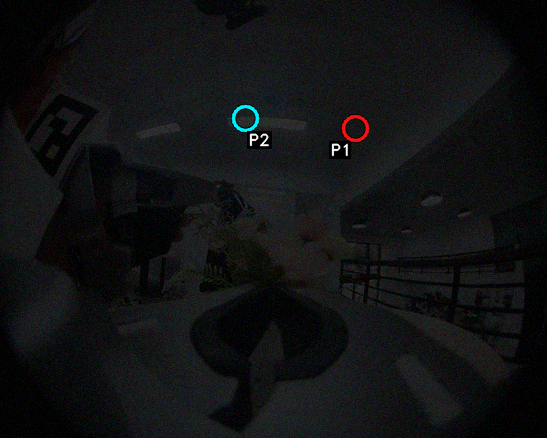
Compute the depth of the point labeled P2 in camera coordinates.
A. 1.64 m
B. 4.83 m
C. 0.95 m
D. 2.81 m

A.

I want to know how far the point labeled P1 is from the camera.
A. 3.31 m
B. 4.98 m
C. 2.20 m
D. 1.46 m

C.

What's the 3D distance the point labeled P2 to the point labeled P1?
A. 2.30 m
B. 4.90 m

A.

